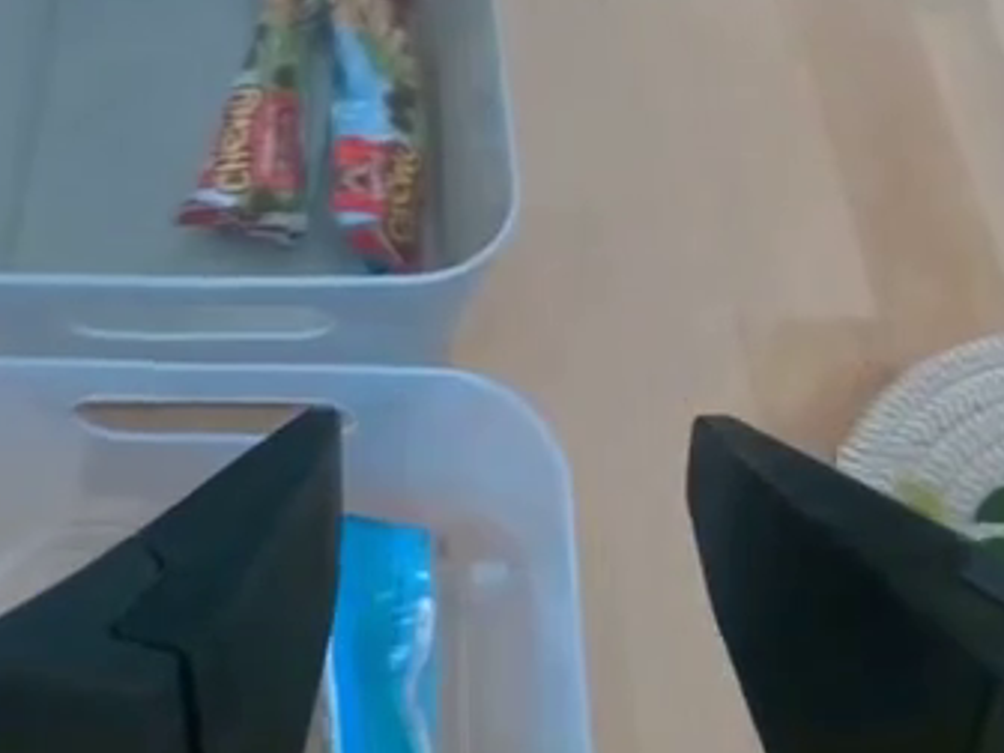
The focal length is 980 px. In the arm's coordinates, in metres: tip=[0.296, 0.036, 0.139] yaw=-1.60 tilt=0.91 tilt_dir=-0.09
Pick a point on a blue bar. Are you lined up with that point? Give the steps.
Blue bar: at (380, 673)
Where the gripper would land, going straight down: (434, 694)
Offset right in the picture: about -0.012 m
Offset up in the picture: about 0.004 m
Picture right, in the arm's axes = (cos(yaw), sin(yaw)) = (cos(-1.60), sin(-1.60)) = (-0.029, -1.000)
Picture up, in the arm's axes = (-sin(yaw), cos(yaw)) = (1.000, -0.029)
Move = offset right * picture right + offset up * picture up = -0.012 * (-0.029, -1.000) + 0.004 * (1.000, -0.029) = (0.004, 0.012) m
New position = tip + move = (0.296, 0.036) + (0.004, 0.012) = (0.300, 0.048) m
Length of the move = sqrt(0.004^2 + 0.012^2) = 0.013 m
Lined up (within 0.02 m)? 0.013 < 0.02, so yes
